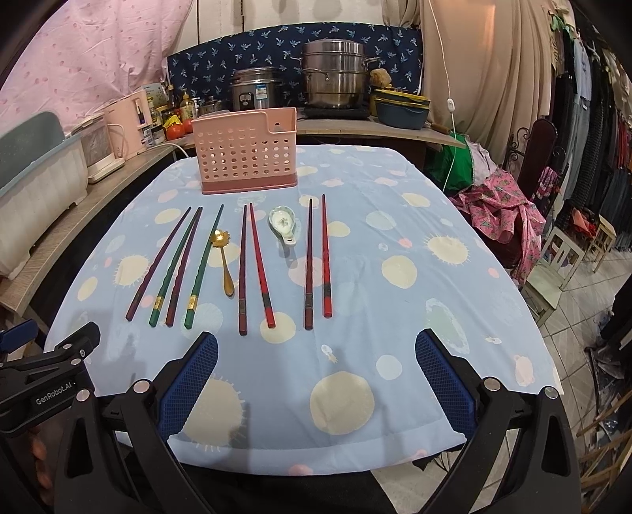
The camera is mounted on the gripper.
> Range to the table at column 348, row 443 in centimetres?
14.8
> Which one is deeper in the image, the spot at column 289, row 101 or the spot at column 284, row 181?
spot at column 289, row 101
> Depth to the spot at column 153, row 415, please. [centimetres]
5.5
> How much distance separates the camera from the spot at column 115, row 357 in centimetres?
18.1
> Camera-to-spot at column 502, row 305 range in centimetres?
23.8
